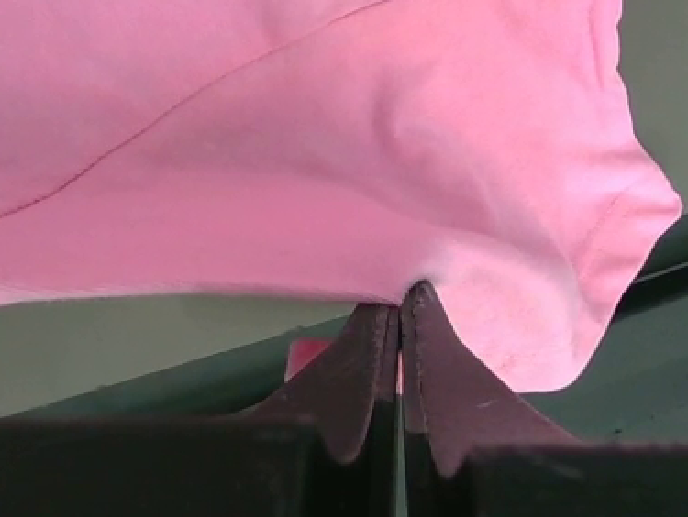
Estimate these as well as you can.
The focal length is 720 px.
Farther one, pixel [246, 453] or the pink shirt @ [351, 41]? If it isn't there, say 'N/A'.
the pink shirt @ [351, 41]
